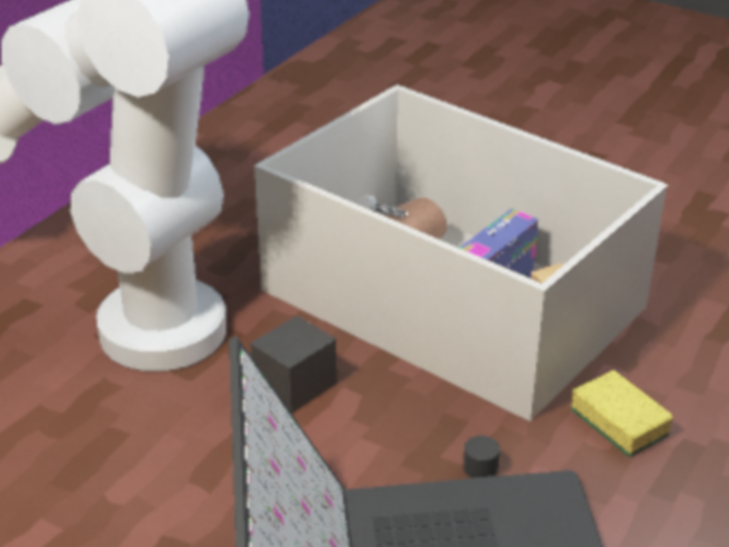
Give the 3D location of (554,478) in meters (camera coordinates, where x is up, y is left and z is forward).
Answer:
(-0.203, -0.187, 1.216)

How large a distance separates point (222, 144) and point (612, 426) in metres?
0.775

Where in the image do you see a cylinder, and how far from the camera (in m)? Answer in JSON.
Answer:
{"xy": [480, 456], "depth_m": 1.218}

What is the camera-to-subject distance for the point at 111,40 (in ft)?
3.775

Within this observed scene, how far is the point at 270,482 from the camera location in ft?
3.280

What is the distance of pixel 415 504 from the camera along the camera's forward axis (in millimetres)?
1188

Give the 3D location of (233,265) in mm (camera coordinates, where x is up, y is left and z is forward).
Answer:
(9, 160, 1539)

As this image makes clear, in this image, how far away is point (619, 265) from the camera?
53.03 inches

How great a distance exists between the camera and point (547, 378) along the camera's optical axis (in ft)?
4.264

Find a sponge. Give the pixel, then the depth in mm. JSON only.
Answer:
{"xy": [621, 413], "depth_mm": 1269}

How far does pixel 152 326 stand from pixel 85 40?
13.32 inches

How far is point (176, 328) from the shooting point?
1.378 m

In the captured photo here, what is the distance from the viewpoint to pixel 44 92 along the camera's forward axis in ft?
4.274

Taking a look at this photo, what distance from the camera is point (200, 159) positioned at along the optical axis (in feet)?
4.337
